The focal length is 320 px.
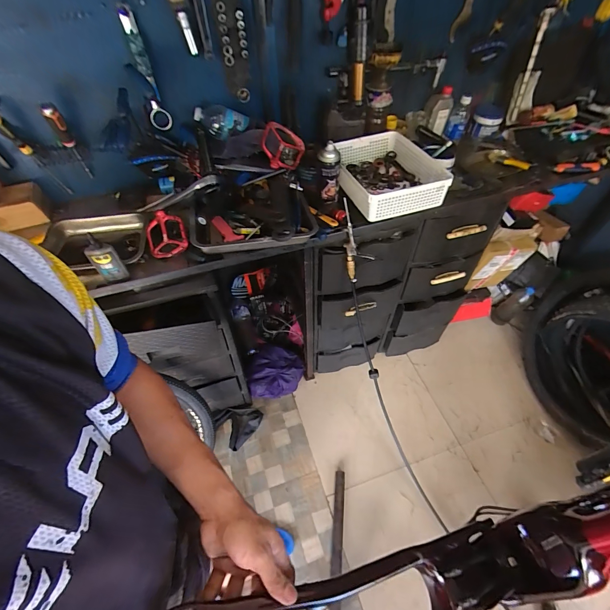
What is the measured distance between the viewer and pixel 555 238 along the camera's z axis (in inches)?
57.35

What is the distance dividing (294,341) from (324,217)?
819 millimetres

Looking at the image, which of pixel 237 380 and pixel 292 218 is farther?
pixel 237 380

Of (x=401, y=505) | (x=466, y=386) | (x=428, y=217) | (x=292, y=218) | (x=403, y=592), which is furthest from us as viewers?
(x=466, y=386)

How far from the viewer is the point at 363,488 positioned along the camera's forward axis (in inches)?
49.82

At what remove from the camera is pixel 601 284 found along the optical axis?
128.7 centimetres

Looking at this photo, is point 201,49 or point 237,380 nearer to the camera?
point 201,49

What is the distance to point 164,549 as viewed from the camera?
1.198ft

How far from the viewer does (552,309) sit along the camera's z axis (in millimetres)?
1452

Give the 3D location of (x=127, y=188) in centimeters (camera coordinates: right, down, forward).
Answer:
(-53.4, -35.0, 96.5)

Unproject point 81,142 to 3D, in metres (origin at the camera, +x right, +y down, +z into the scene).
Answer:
(-0.605, -0.441, 0.868)

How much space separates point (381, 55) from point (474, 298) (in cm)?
116.1

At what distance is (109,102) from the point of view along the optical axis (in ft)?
2.668

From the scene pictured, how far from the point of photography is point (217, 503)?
386 millimetres

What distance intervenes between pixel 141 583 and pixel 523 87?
154.8 centimetres

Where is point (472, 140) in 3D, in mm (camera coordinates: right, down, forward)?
(613, -605, 1176)

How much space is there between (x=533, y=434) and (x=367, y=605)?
0.930 metres

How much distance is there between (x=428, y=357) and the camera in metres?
1.581

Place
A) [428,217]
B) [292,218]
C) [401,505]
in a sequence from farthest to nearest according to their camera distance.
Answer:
[401,505], [428,217], [292,218]

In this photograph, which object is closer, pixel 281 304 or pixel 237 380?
pixel 237 380

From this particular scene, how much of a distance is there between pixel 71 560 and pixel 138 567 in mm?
110

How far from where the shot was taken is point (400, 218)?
0.888 metres

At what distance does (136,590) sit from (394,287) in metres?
1.001
